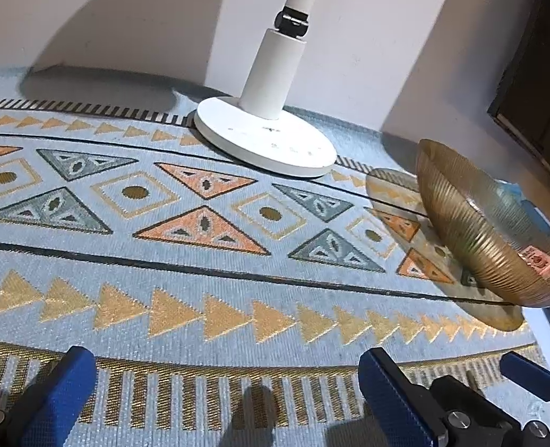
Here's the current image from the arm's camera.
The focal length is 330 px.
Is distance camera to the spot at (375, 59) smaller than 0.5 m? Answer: yes
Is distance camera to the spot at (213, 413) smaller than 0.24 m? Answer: yes
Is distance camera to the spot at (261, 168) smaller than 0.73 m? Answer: yes
